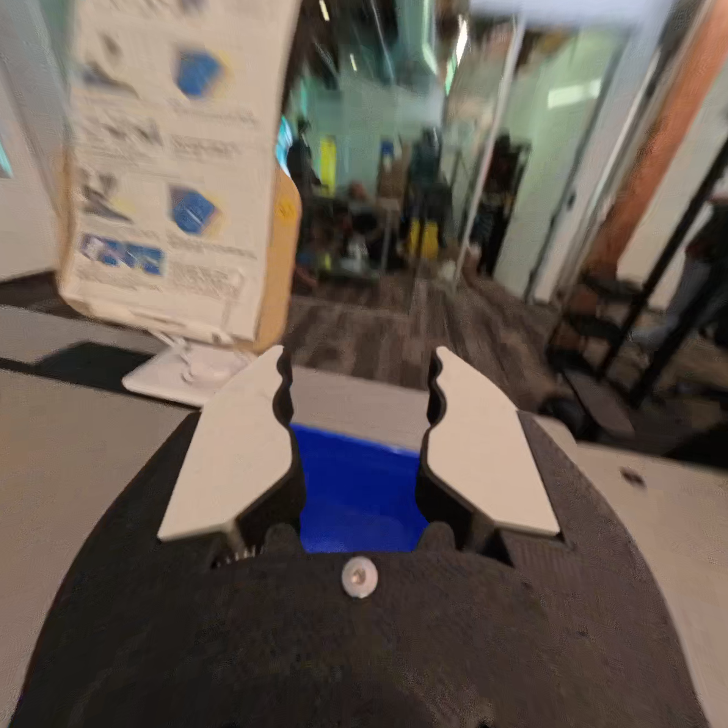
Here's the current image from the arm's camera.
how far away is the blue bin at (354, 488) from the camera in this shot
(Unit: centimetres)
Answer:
35.4 centimetres
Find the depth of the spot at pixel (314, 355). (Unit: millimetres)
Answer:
2054 millimetres
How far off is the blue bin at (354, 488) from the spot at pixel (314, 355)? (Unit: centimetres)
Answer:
174.1 centimetres
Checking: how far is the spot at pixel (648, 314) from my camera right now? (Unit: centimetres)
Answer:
383.1 centimetres
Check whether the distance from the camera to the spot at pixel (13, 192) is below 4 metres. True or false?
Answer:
true
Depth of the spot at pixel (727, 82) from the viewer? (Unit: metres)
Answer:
2.768 metres
